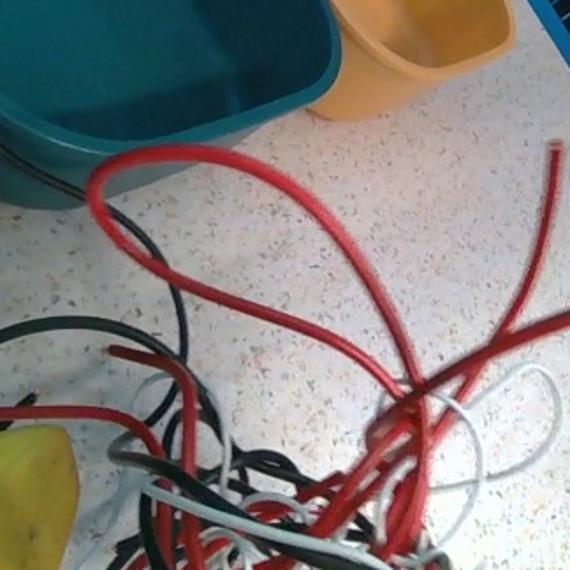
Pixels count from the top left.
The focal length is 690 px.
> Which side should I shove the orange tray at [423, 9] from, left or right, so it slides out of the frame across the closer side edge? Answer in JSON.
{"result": "left"}
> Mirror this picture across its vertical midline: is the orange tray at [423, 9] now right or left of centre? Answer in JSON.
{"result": "left"}
